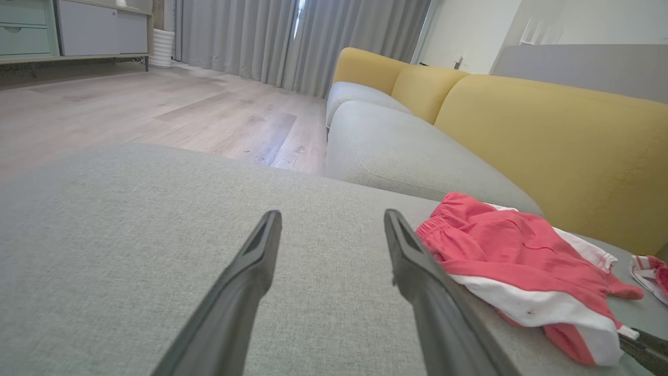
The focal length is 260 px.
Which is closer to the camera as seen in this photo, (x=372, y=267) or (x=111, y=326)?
(x=111, y=326)

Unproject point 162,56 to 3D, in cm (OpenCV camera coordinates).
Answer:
(-176.7, -135.4, 266.7)

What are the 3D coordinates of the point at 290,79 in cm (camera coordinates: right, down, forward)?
(-57.8, -142.7, 350.3)

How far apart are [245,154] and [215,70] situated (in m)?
2.697

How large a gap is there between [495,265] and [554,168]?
0.740 metres

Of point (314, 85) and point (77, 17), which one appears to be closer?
point (77, 17)

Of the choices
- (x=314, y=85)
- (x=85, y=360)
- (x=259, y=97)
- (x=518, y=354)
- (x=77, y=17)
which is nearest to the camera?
(x=85, y=360)

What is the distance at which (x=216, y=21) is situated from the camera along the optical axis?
320.5 cm

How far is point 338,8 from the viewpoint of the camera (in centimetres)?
317.2

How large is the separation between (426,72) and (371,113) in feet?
3.474

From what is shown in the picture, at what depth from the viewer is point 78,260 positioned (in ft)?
0.600

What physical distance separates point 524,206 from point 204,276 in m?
0.775

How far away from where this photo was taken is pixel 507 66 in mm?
1571

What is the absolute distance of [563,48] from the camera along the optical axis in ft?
3.959

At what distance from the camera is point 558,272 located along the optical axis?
0.262 metres

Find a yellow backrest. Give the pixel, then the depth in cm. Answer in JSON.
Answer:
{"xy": [551, 132], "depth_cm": 80.9}

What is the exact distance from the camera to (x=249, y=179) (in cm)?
35.7

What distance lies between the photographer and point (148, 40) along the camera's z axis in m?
2.298
